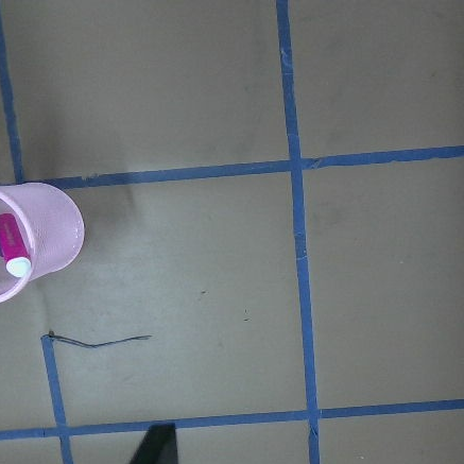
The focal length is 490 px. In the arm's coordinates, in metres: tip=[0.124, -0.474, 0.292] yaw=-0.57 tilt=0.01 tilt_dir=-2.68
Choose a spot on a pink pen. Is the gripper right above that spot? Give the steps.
Pink pen: at (17, 260)
Going straight down, the gripper lands at: (302, 279)
Error right in the picture: about -0.197 m
Error up in the picture: about 0.038 m
Picture right, in the arm's axes = (cos(yaw), sin(yaw)) = (cos(-0.57), sin(-0.57)) = (0.842, -0.540)
Picture up, in the arm's axes = (-sin(yaw), cos(yaw)) = (0.540, 0.842)
Move = error right * picture right + error up * picture up = -0.197 * (0.842, -0.540) + 0.038 * (0.540, 0.842) = (-0.145, 0.138) m
New position = tip + move = (0.124, -0.474) + (-0.145, 0.138) = (-0.021, -0.336) m
Length of the move = sqrt((-0.145)^2 + 0.138^2) = 0.200 m
Lined up (within 0.02 m)? 0.200 >= 0.02, so no
